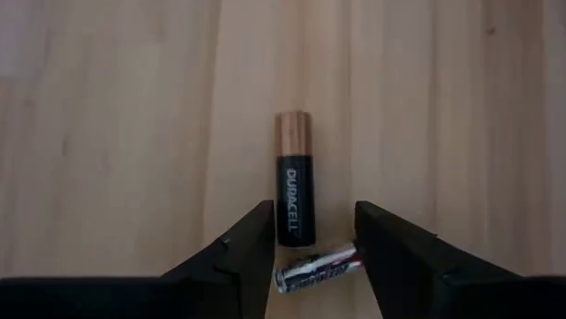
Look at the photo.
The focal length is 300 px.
Q: Verify: the spot at pixel column 249, row 223 has smaller depth from the camera than the spot at pixel column 223, row 160. Yes or no?
A: Yes.
Q: What is the distance between the camera and the spot at pixel column 106, row 228 (centimeters)? Number only.
A: 10.9
Q: What is the distance between the camera and the spot at pixel column 263, row 116 (centimeters)? Number only.
A: 11.7
Q: What's the distance from my viewpoint to the spot at pixel column 299, row 217 (centimeters)? Number only.
A: 10.0
Q: The spot at pixel column 35, row 182 and the spot at pixel column 223, row 160: distance (centimeters)? Number only.
A: 7.0
